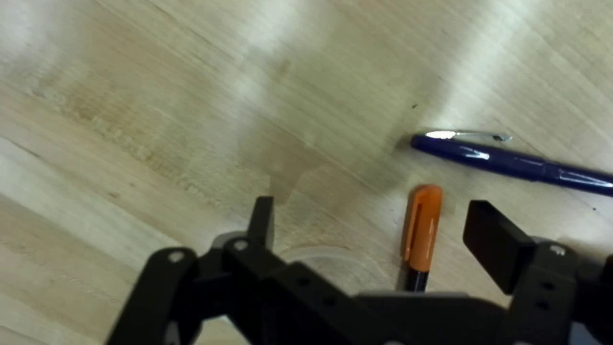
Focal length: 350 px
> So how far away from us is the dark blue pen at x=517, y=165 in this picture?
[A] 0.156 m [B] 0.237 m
A
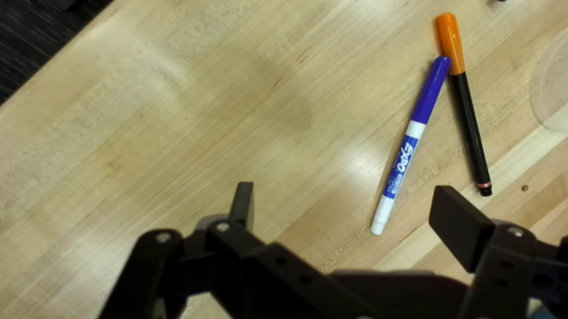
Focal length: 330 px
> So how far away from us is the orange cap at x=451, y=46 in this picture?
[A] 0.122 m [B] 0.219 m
B
